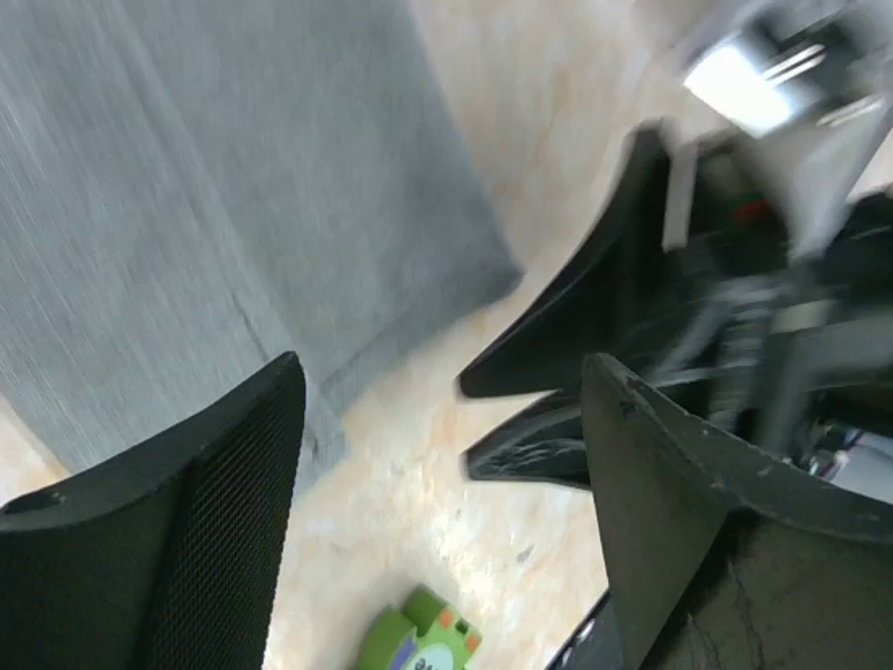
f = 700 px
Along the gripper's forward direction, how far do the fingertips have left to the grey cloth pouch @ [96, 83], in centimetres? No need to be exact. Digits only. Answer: 9
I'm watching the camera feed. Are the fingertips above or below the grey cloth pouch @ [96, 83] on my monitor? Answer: below
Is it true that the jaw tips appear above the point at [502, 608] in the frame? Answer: yep
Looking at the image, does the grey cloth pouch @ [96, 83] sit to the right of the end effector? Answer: nope
